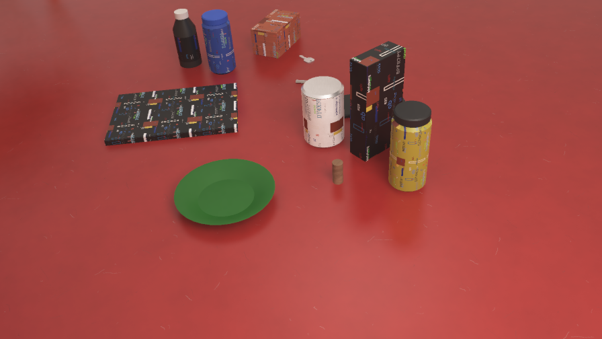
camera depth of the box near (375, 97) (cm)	89.1
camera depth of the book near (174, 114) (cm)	109.3
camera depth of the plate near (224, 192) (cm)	90.9
